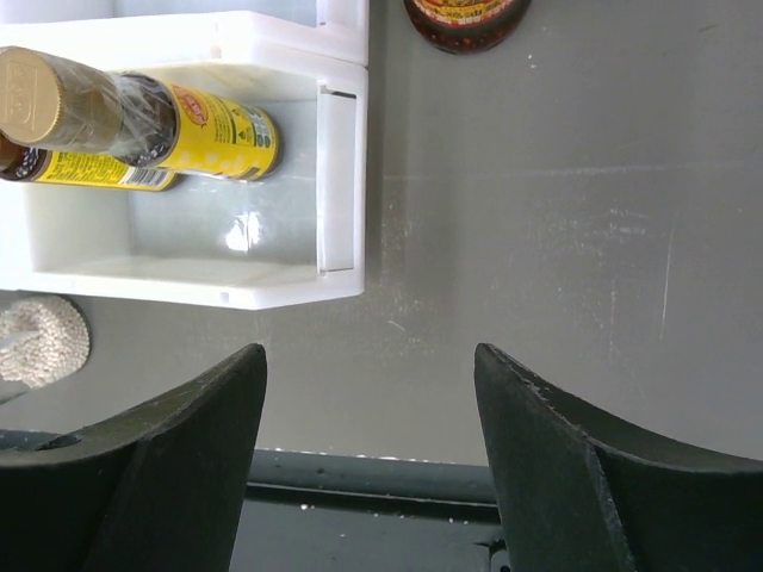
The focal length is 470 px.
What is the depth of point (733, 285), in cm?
24.7
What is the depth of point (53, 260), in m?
0.25
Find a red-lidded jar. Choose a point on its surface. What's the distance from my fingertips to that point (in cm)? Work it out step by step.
Where the fingertips would meet: at (369, 353), depth ≈ 14.9 cm
Red-lidded jar: at (461, 26), depth ≈ 21.5 cm
Ahead = object depth - fingertip depth = 21.5 - 14.9 = 6.6 cm
Right of the fingertips ≈ 4.1 cm
Down from the fingertips ≈ -14.2 cm
Total distance = sqrt(ahead^2 + right^2 + down^2) = sqrt(6.6^2 + 4.1^2 + (-14.2)^2) = 16.2 cm
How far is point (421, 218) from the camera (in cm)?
27.6
